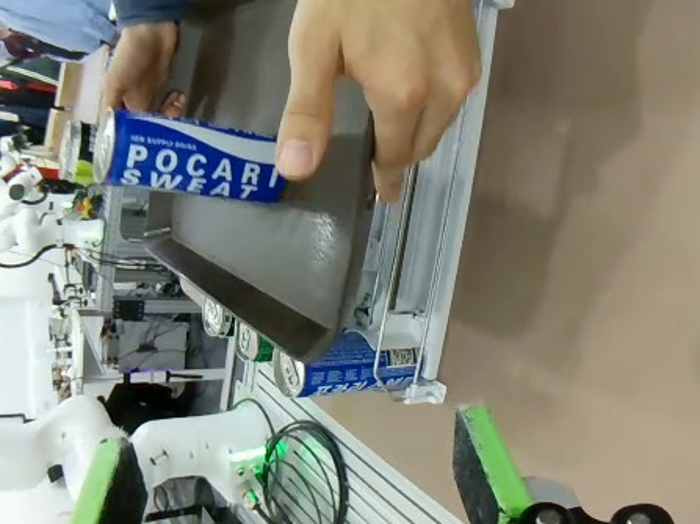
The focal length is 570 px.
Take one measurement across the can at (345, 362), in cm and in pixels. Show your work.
True span ≈ 12.9 cm
Opposite edges: (274, 368), (417, 357)
Span in pixels = √((417 - 274)² + (368 - 357)²) = 143 px
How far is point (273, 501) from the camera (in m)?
1.024
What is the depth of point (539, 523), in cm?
9.7
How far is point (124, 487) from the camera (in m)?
0.131
